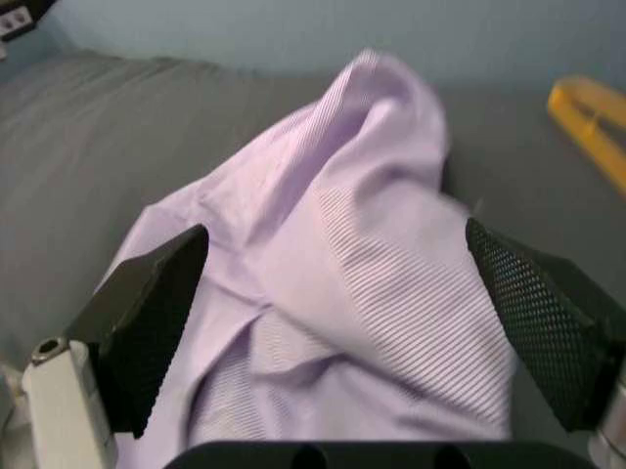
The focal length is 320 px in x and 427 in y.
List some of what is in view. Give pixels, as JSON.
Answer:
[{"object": "pale blue backrest", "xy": [245, 29]}, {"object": "dark grey sofa seat", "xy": [88, 128]}, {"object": "crumpled lilac shirt", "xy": [341, 323]}, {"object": "orange hanger", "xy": [587, 121]}]

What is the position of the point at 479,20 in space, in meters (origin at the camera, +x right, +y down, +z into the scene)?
(0.255, -0.241, 0.472)

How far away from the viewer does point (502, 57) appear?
48.3 cm

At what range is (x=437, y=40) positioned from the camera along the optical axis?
51.1 centimetres

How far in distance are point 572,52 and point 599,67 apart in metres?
0.038

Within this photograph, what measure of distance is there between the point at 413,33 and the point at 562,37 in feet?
0.672

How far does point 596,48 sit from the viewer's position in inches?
16.97

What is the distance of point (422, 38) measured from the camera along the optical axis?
52.1cm

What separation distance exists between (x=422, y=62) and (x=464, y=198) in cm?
27.1

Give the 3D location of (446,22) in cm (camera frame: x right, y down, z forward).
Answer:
(21.4, -24.8, 49.2)

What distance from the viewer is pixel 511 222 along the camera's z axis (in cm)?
32.6

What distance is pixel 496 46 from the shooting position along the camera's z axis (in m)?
0.479

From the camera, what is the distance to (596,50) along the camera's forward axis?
432 millimetres

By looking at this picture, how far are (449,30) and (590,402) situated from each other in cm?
52.5

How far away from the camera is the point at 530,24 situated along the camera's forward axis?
1.471 feet
